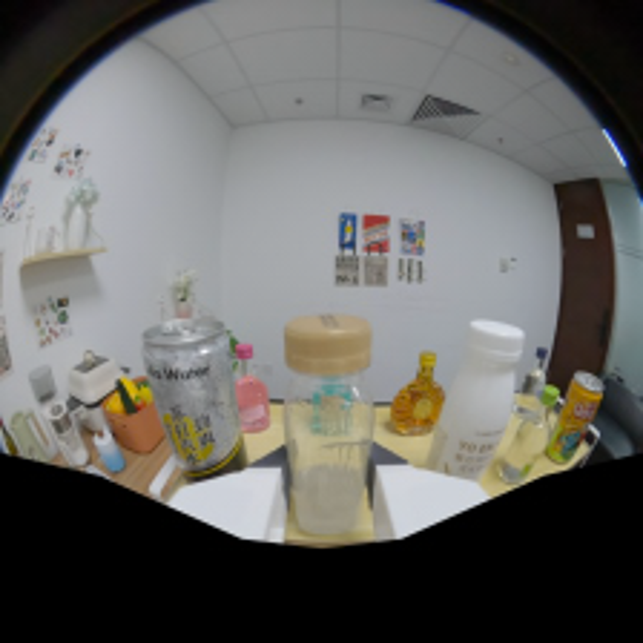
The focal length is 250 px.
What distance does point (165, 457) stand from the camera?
53.3 centimetres

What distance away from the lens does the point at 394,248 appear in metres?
1.837

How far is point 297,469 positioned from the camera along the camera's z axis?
0.104m

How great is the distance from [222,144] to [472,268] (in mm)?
2343

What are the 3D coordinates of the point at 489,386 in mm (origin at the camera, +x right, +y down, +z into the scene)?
(97, 37, 119)

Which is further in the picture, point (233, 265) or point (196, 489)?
point (233, 265)

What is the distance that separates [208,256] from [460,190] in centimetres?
213.4

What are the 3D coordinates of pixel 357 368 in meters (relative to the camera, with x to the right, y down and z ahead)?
(0.014, 0.018, 0.096)

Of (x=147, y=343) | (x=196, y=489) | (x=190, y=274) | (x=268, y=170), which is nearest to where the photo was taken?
(x=196, y=489)

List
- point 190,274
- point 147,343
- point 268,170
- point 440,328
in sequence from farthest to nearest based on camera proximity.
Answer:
point 440,328 → point 268,170 → point 190,274 → point 147,343

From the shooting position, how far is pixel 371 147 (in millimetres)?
1654

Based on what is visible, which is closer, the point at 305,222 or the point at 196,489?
the point at 196,489

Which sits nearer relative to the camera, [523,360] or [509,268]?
[509,268]

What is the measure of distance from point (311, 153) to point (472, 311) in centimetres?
190.2

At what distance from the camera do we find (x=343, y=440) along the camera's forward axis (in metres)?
0.098

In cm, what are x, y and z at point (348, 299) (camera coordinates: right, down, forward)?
(21.1, -18.2, 194.5)

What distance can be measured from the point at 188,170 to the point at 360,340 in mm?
1687

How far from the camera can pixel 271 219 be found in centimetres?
182.1

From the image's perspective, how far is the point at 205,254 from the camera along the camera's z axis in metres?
1.615

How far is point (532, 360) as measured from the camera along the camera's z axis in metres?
2.008

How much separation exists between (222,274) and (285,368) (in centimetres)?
96.0

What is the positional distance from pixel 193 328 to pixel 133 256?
1.129 metres

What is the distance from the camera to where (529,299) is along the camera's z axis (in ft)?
6.104
